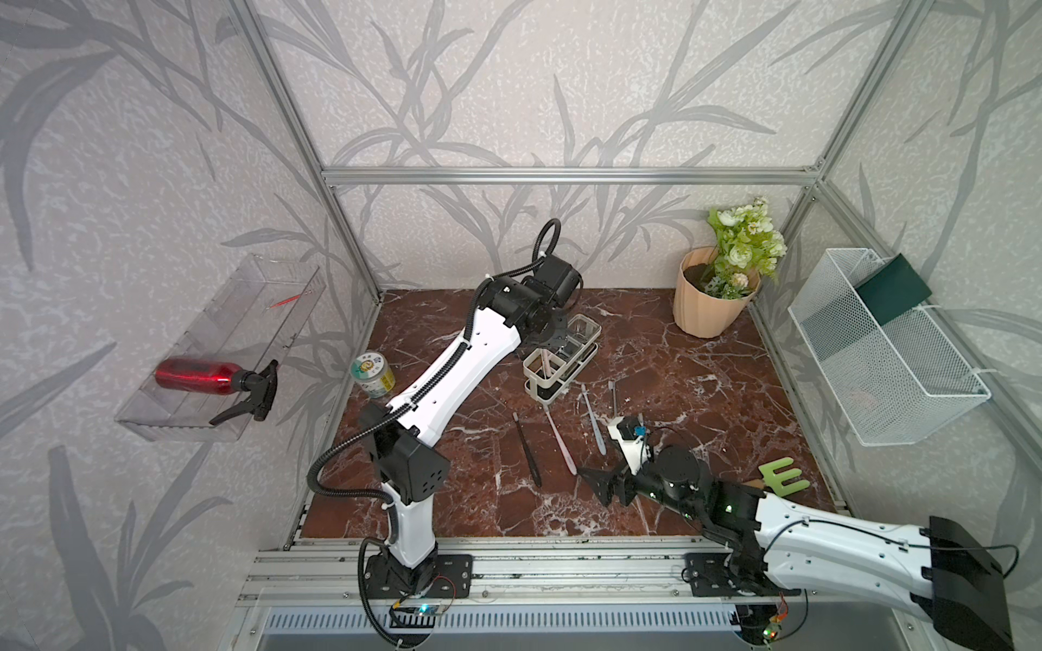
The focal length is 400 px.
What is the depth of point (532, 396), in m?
0.988
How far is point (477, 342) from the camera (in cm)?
50.4
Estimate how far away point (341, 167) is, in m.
0.952
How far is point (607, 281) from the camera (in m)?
1.251
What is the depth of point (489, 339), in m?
0.506
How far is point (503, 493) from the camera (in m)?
0.855
